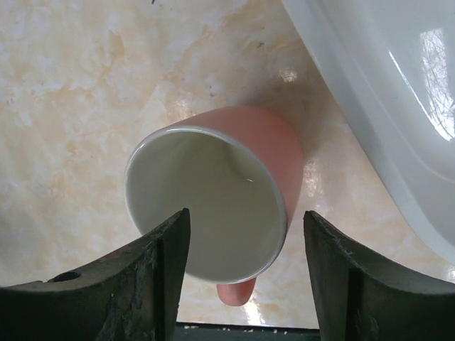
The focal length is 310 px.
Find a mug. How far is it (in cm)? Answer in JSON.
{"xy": [217, 165], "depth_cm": 22.1}
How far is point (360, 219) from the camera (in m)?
0.229
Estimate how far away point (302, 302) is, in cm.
27.4
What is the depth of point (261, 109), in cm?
21.5
